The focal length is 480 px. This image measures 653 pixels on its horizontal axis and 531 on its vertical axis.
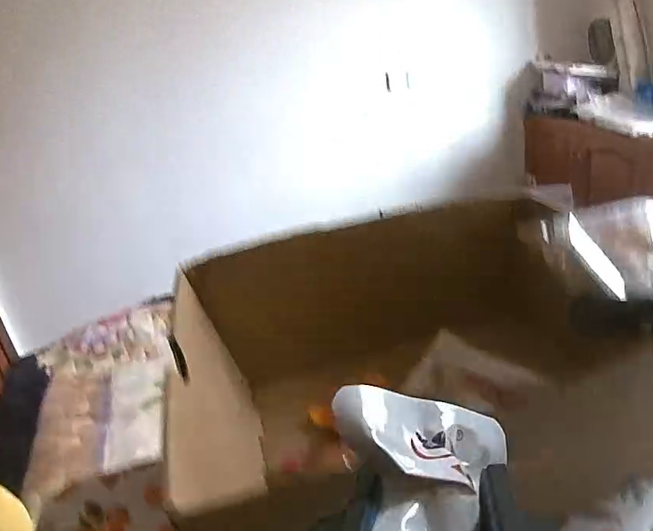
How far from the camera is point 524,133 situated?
2.127 m

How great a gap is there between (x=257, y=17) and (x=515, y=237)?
167.7cm

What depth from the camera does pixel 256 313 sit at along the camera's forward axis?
1.254ft

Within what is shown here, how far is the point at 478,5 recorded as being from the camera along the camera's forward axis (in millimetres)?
1844

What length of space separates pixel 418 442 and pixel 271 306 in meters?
0.279

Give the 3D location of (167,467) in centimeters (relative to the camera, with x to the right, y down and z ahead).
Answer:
(-6.7, 7.6, 17.1)

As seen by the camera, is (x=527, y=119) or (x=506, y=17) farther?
(x=527, y=119)

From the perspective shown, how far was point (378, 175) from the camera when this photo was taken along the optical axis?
207.0 centimetres

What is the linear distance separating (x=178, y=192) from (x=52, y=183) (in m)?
0.562

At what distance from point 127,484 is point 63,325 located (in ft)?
6.290

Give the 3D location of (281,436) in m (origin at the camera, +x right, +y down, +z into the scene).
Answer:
(-0.038, 0.126, 0.344)

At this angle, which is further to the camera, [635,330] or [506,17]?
[506,17]

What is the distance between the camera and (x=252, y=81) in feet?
5.902

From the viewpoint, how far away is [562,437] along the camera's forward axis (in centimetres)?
18.5

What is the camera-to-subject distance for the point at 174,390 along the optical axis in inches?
8.77

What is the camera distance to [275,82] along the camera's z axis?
182.2cm

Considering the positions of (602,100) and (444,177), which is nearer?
(602,100)
